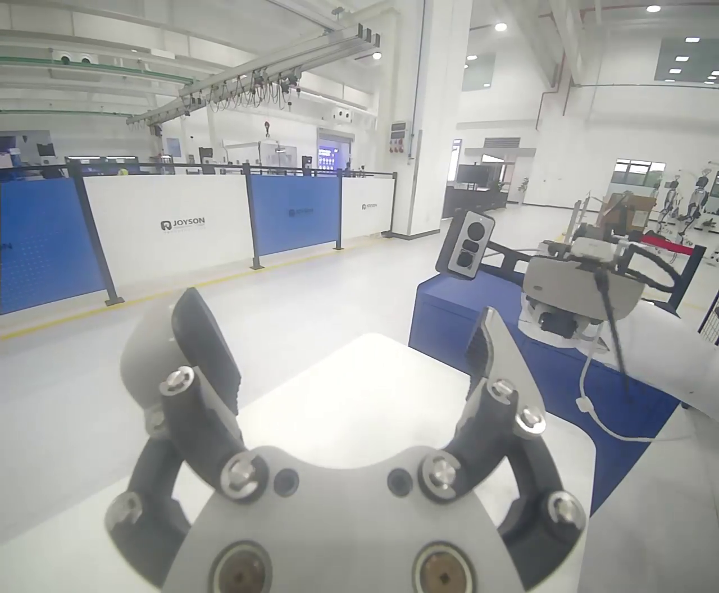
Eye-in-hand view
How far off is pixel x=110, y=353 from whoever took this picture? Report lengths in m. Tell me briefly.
The depth is 1.79 metres.
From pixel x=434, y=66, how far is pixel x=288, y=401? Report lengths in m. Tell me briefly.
approx 5.01 metres
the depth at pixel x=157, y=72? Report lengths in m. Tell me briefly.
Estimated at 4.18 metres.
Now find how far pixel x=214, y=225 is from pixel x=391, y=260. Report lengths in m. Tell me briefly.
Close to 2.22 metres.
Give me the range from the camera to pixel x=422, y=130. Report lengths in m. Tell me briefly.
Roughly 4.04 metres.
